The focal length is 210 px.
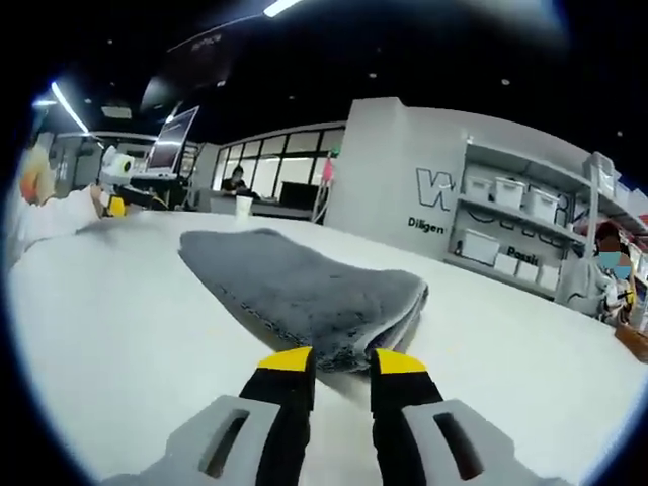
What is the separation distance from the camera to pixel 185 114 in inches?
19.82

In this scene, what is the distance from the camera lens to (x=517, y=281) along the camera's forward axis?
4.674 feet

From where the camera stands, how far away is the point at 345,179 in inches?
112.03

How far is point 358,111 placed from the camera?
2.611 metres

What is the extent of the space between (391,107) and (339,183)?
1348mm

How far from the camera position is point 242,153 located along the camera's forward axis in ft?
17.369

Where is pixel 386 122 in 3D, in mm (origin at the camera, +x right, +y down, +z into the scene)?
(693, -1776, 2460)

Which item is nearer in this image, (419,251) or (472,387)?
(472,387)

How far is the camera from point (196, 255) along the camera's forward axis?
0.254 m

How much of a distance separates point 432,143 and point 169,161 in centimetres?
272.8

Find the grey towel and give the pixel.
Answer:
(304, 294)

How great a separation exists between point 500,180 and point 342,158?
2100 millimetres

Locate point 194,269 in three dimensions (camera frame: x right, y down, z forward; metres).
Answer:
(-0.179, 0.022, 0.232)

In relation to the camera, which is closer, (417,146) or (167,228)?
(167,228)

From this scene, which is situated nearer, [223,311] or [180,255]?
[223,311]

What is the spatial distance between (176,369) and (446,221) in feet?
8.579

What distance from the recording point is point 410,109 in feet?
7.681

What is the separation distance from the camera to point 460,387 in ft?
0.406
